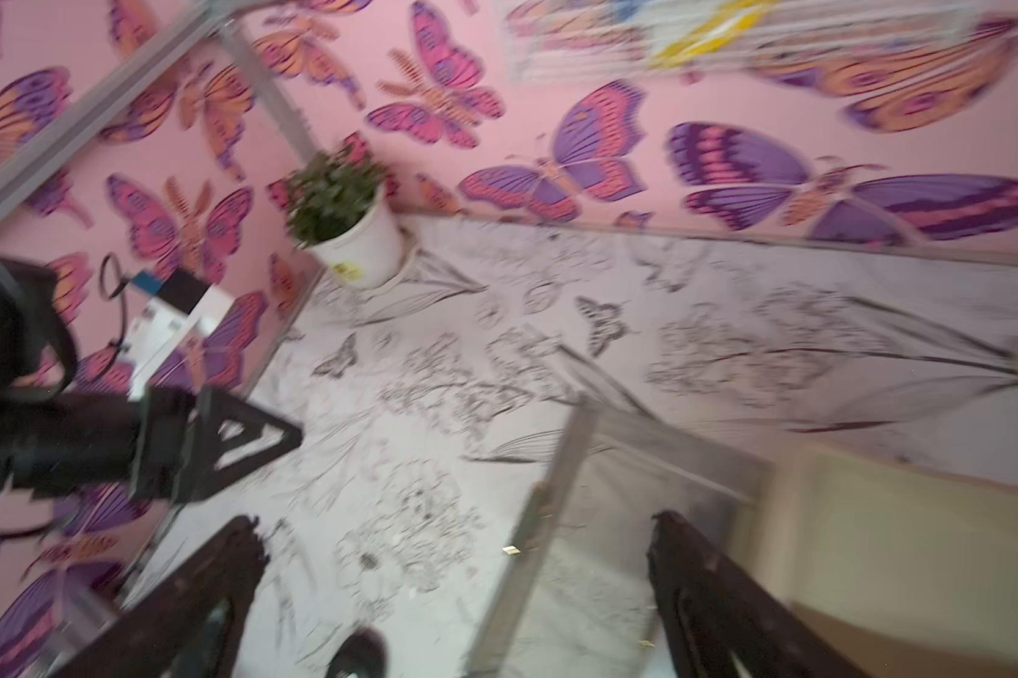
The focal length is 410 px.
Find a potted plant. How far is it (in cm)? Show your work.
Position in the image: (343, 223)
Edges: (291, 232), (390, 209)
Span in pixels = sqrt((390 - 291)^2 + (232 - 209)^2) = 102 px
Actual span: about 15.5 cm
Depth = focal length * actual span / span in pixels = 410 * 15.5 / 102 = 62.3 cm
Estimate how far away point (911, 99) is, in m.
0.403
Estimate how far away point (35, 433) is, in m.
0.233
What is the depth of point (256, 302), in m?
0.773
